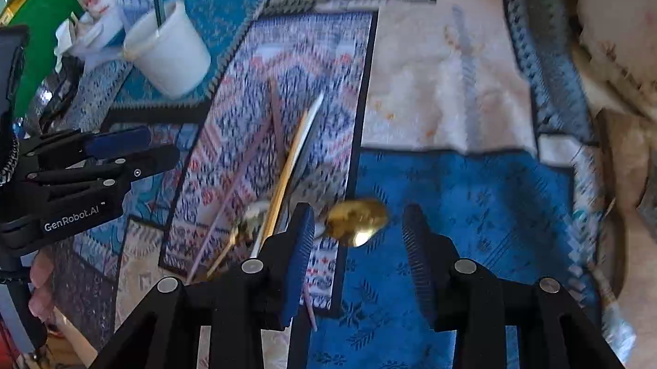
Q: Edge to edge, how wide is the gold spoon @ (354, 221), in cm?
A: Just about 4.6 centimeters.
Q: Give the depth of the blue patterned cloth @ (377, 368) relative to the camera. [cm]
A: It's 15.5 centimeters away.
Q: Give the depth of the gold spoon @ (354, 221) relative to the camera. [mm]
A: Its depth is about 206 millimeters.
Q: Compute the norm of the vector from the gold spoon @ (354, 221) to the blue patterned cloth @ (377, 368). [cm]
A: My estimate is 11.4 centimeters.
